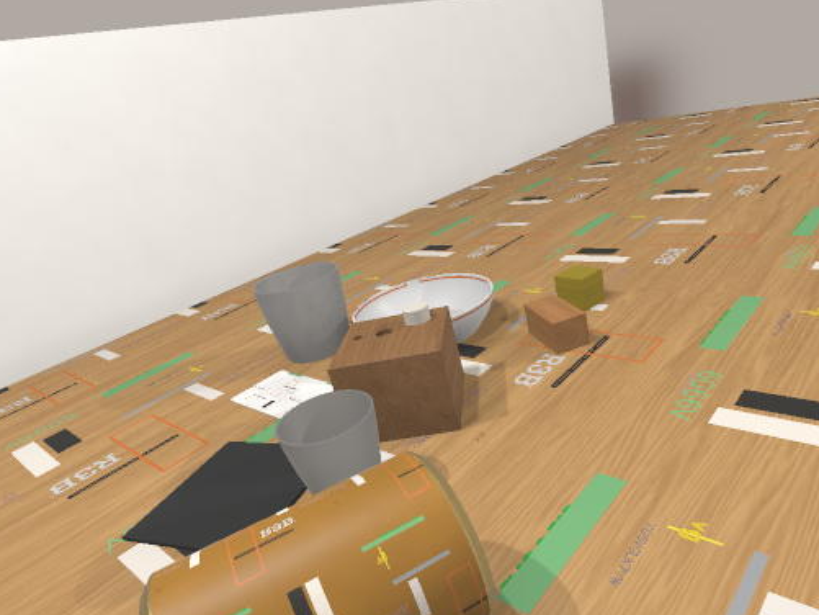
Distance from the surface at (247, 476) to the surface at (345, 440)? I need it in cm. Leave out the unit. 12.0
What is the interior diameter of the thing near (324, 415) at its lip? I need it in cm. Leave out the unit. 5.2
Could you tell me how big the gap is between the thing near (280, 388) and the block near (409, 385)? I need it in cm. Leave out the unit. 3.5
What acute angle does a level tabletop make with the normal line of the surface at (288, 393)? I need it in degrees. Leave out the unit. 90
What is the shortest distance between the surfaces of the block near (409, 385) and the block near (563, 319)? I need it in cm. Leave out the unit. 7.0
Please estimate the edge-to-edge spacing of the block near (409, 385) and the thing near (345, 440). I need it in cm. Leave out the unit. 2.7
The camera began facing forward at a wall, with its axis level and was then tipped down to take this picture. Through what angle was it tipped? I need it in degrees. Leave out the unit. 19
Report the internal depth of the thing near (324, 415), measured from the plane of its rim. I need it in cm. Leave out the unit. 5.1
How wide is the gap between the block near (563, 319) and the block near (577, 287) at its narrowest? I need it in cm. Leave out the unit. 2.8
